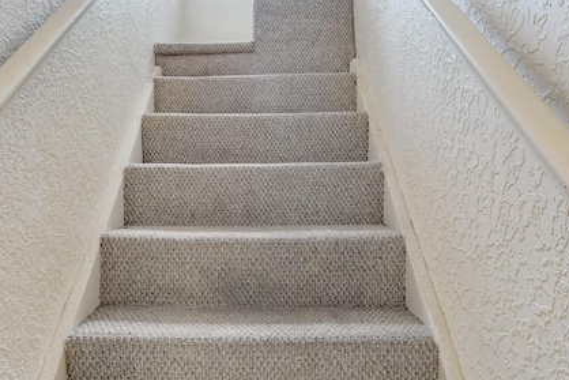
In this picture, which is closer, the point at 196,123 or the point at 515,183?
the point at 515,183

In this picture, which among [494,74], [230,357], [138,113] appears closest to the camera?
[494,74]

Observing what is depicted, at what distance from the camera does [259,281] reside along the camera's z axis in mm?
1283

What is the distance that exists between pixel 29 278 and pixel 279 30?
1.63 m

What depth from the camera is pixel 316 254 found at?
1.29 metres

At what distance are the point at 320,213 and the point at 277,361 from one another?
1.79ft

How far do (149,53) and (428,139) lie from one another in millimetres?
1224

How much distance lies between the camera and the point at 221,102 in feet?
6.36

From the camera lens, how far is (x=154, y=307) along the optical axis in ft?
4.09

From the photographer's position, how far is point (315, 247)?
1.29 metres

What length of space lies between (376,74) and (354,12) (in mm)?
579

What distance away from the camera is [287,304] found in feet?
4.23

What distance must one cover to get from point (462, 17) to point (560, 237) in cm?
39

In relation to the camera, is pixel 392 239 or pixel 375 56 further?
pixel 375 56

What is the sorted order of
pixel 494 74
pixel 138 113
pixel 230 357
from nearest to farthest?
pixel 494 74, pixel 230 357, pixel 138 113

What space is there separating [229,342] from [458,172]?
22.6 inches

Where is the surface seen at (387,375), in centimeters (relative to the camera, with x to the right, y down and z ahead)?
(21, 38, 109)

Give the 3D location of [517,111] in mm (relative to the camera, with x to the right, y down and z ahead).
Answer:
(285, -98, 659)

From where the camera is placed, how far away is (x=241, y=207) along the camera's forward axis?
1.50 m

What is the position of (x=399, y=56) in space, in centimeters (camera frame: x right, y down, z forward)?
(31, -37, 143)

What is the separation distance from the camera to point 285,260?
1291 millimetres

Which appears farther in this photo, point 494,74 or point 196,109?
point 196,109

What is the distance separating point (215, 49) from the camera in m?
2.14
